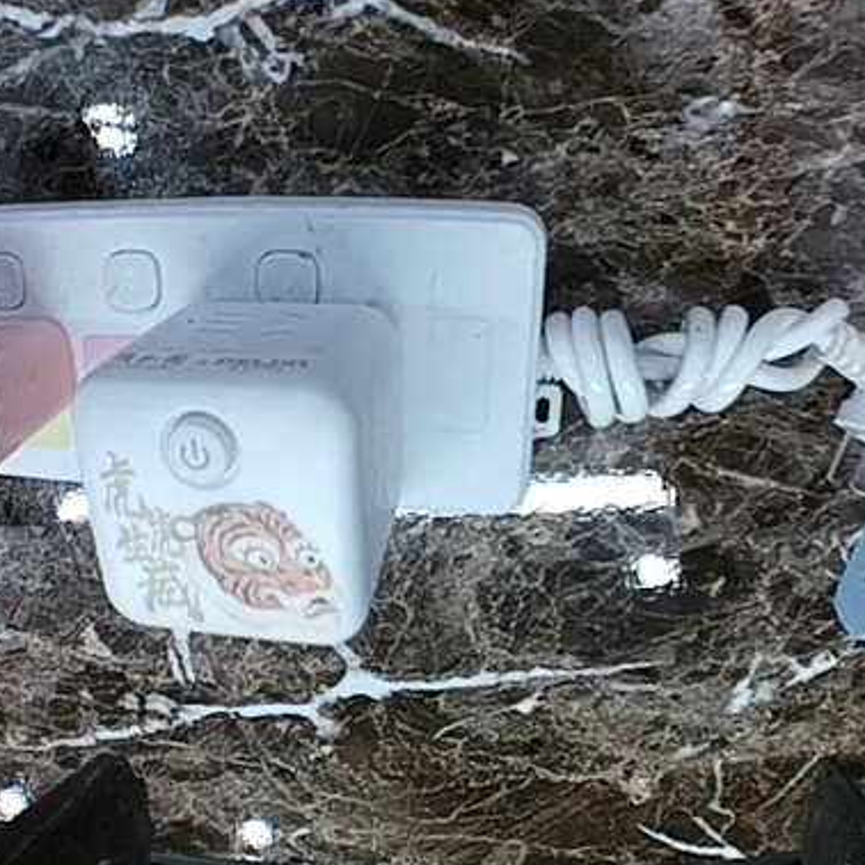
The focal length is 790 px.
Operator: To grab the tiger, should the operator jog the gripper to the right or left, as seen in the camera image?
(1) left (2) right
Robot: 1
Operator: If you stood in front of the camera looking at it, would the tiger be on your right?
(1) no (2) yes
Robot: 2
